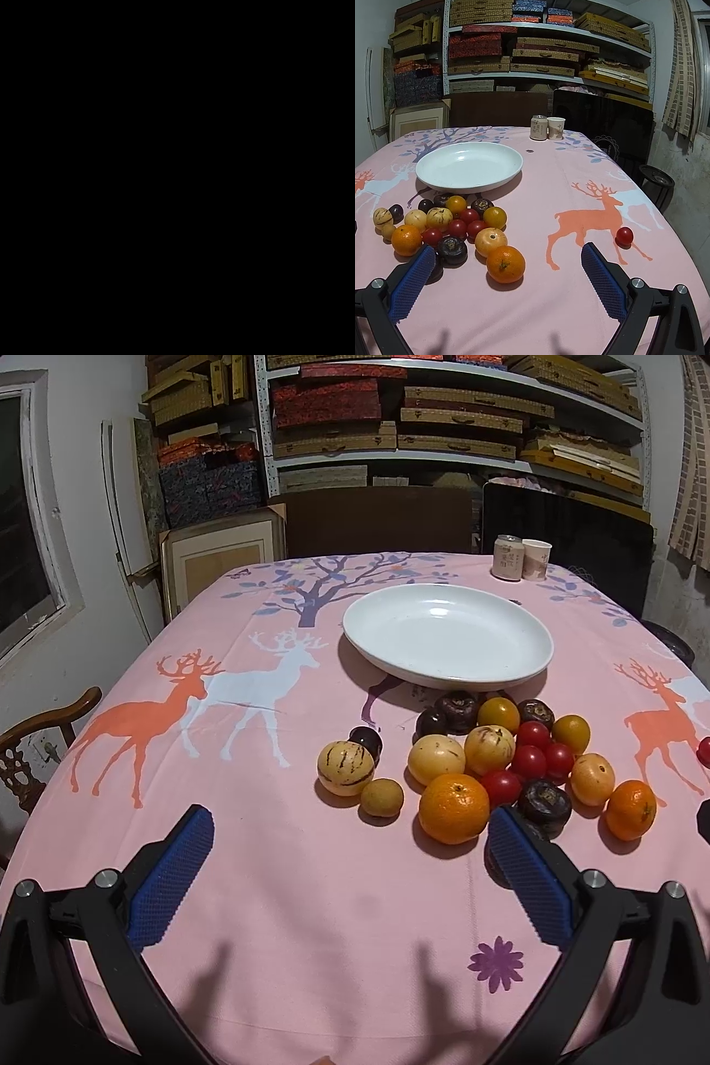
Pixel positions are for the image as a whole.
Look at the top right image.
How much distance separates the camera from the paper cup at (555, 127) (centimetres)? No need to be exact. ~65 cm
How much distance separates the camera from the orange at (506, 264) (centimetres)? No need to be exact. ~19 cm
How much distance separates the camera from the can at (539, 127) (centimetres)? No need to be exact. ~65 cm
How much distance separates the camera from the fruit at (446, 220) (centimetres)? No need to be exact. ~26 cm
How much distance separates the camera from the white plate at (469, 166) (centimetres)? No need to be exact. ~46 cm
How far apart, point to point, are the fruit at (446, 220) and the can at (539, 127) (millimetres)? ~523 mm
